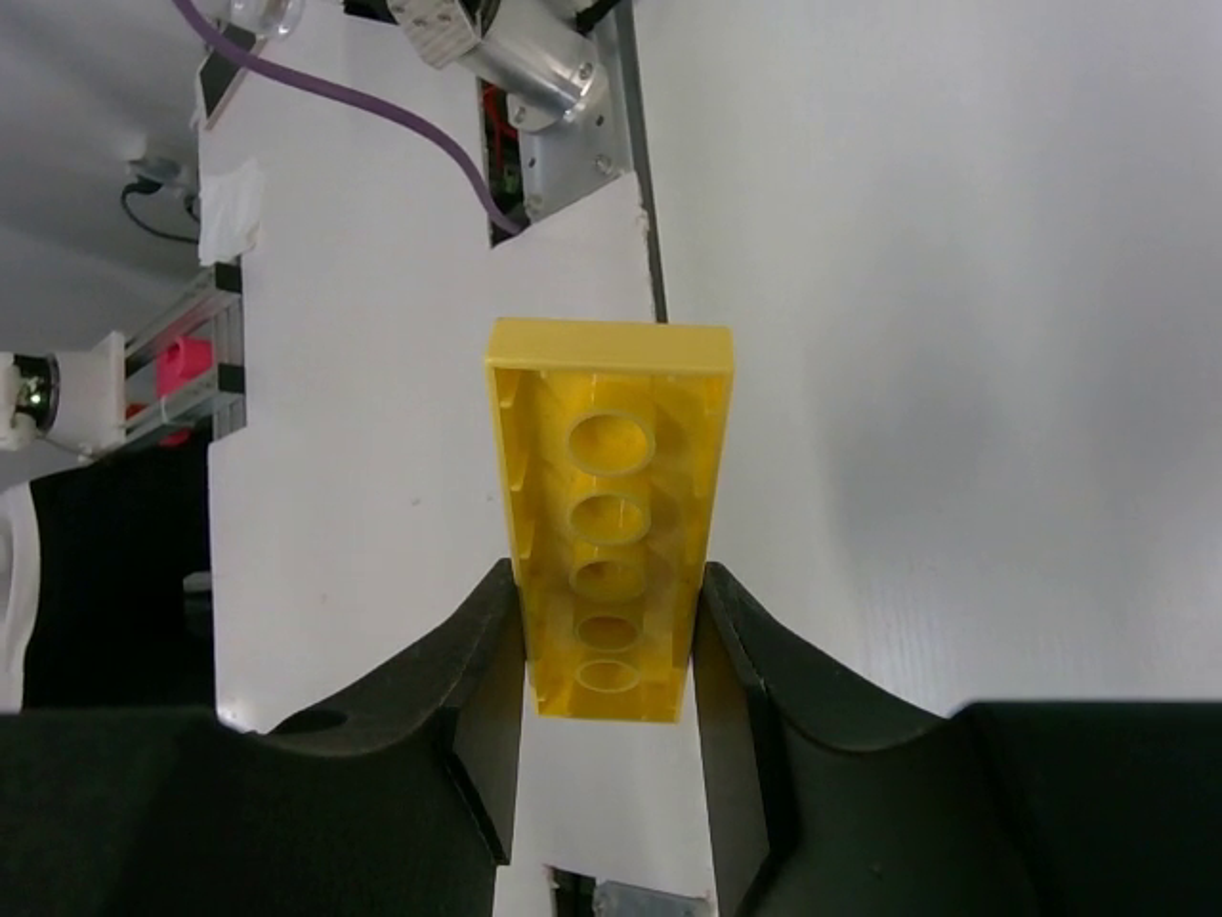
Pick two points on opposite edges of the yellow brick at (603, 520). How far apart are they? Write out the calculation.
True span ≈ 3.1 cm
Endpoints: (507, 516), (711, 526)
Span in pixels = sqrt((711 - 507)^2 + (526 - 516)^2) = 204 px
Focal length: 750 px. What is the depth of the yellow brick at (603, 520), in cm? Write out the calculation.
Depth = focal length * true span / span in pixels = 750 * 3.1 / 204 = 11.4 cm
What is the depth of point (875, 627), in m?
0.345
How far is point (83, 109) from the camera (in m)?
0.997
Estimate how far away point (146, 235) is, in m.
1.256
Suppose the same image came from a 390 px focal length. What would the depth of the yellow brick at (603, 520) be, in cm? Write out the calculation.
Depth = focal length * true span / span in pixels = 390 * 3.1 / 204 = 5.9 cm
